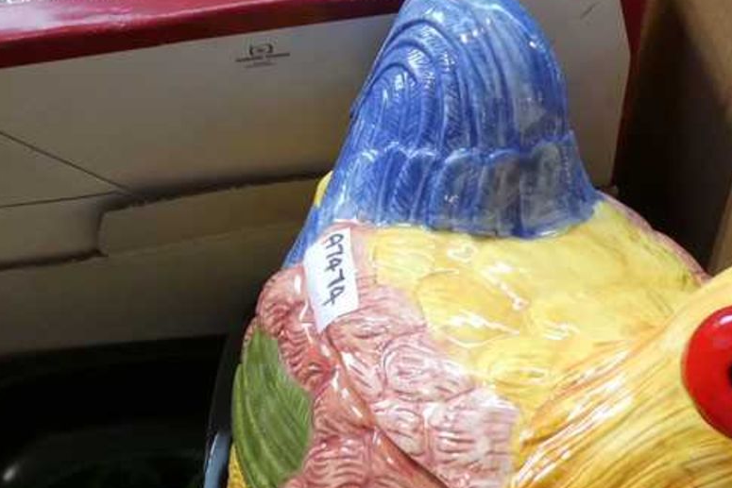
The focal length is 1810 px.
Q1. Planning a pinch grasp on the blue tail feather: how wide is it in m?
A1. 0.080 m

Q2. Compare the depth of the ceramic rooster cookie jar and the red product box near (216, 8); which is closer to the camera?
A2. the ceramic rooster cookie jar

